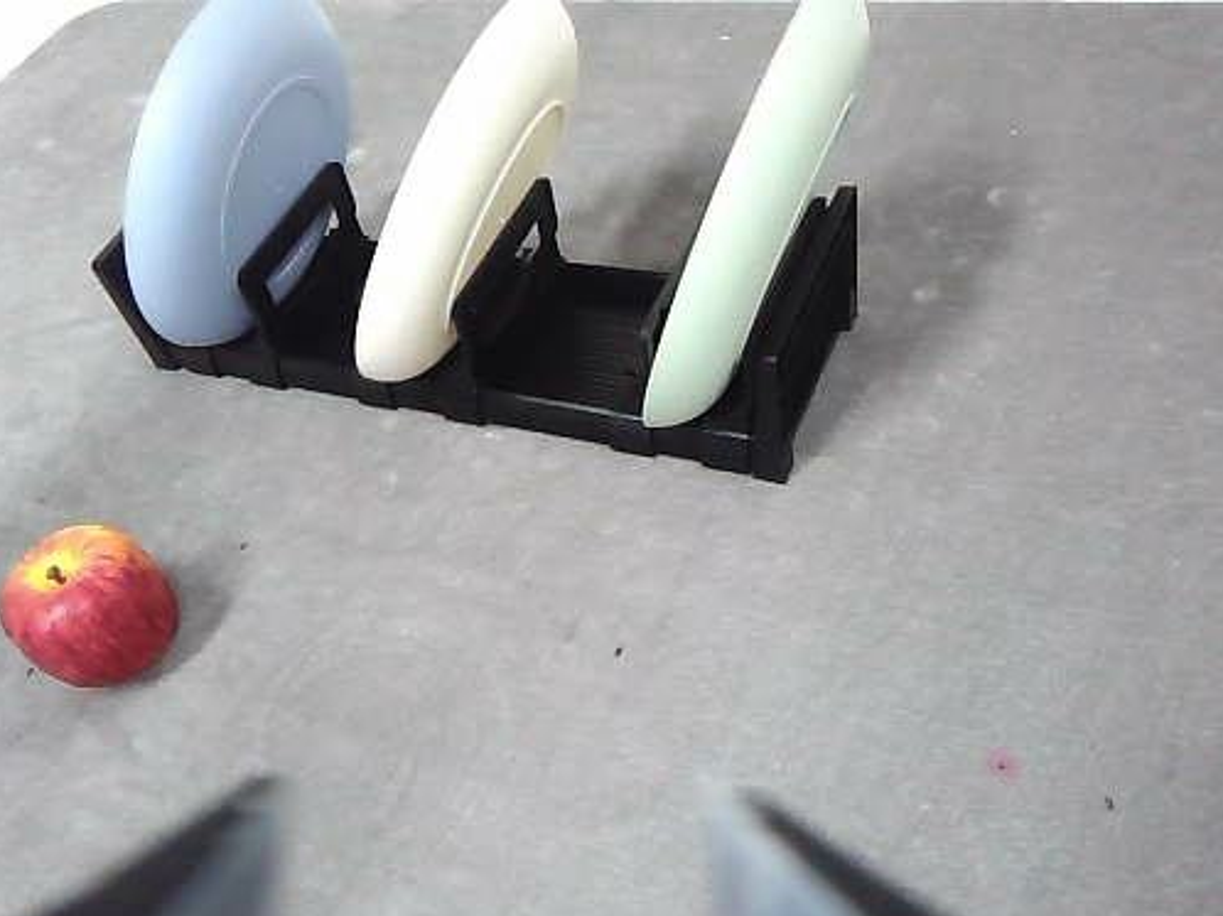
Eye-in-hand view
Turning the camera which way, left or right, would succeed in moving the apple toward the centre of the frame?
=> Left.
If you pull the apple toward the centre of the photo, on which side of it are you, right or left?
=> Right.
